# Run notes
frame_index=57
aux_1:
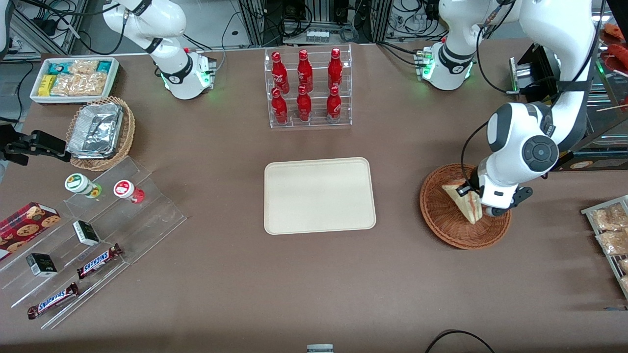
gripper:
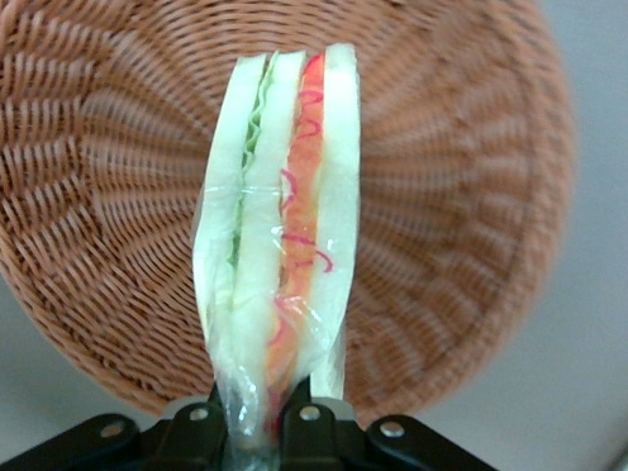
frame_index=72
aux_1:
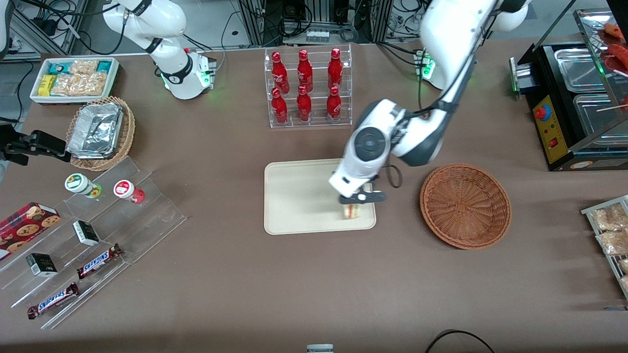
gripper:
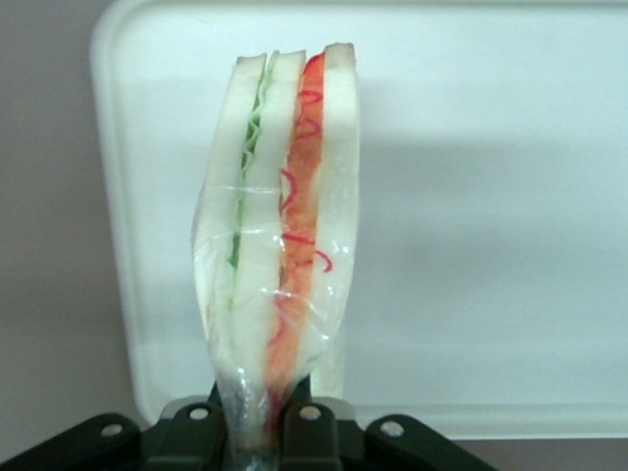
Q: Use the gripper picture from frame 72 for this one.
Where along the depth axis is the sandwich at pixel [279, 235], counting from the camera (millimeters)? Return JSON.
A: {"result_mm": 137}
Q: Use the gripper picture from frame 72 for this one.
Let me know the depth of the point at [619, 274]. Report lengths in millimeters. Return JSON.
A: {"result_mm": 294}
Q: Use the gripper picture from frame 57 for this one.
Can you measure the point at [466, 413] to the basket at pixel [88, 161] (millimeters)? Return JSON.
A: {"result_mm": 285}
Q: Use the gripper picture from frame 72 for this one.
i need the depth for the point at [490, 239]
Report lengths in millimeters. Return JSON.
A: {"result_mm": 285}
